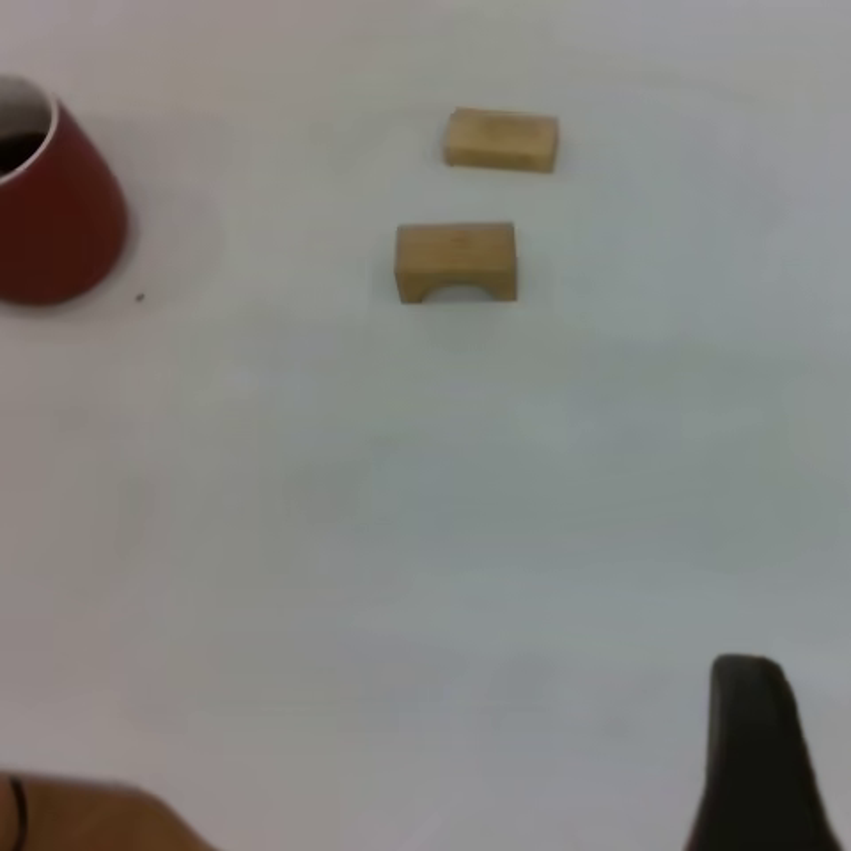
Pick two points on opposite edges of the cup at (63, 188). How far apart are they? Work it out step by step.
Actual span ~ 9.7 cm
Edge pixels: (63, 107), (63, 300)
Apparent span = 300 - 107 = 193 px
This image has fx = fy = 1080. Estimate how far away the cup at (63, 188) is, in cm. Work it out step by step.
Depth = focal length * actual span / apparent span = 1080 * 9.7 / 193 = 54.3 cm
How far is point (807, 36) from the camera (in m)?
0.664
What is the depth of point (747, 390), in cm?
54.4
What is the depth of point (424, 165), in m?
0.612
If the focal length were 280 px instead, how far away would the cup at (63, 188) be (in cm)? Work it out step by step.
Depth = focal length * actual span / apparent span = 280 * 9.7 / 193 = 14.1 cm
